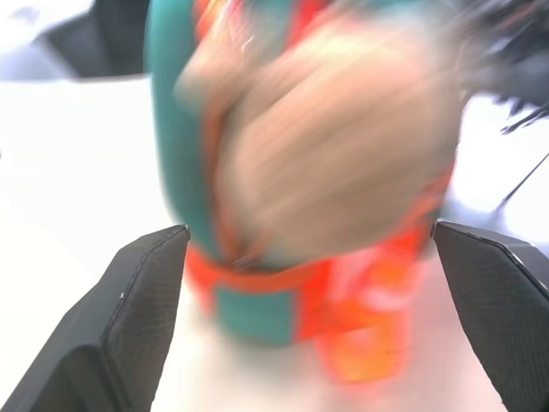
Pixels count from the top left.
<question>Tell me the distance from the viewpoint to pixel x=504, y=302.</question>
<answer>2.9 inches.</answer>
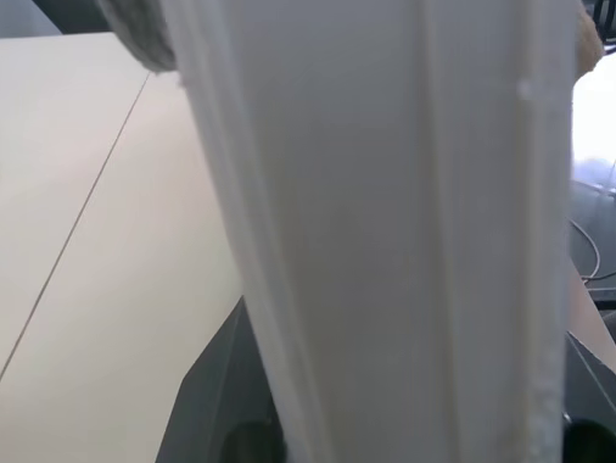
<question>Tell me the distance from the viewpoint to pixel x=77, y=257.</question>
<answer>15.2 inches.</answer>
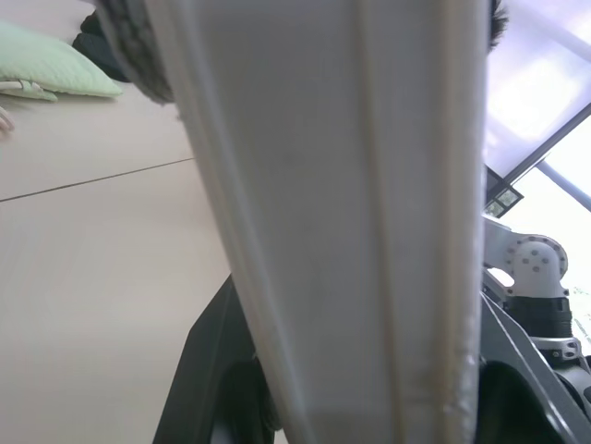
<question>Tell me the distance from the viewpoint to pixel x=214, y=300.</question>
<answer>2.9 inches.</answer>
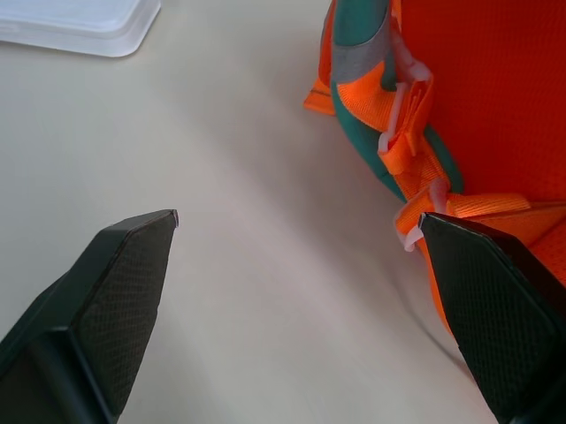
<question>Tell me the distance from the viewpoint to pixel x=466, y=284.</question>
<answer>3.1 inches.</answer>
